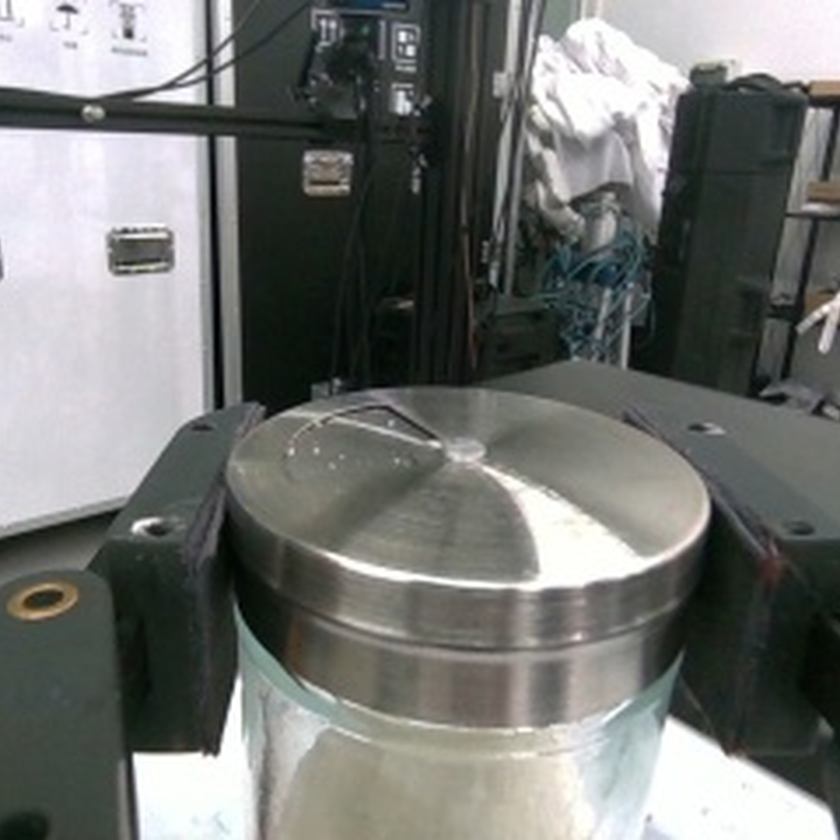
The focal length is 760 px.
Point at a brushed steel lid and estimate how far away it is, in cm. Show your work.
Pixel: (470, 526)
Edge pixels: (236, 556), (694, 556)
Span in pixels = 694 - 236 = 458 px
Actual span ≈ 4.4 cm
Depth = focal length * actual span / span in pixels = 760 * 4.4 / 458 = 7.3 cm
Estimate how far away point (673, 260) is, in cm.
223.1
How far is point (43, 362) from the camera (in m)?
1.715
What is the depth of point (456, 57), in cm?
122.8
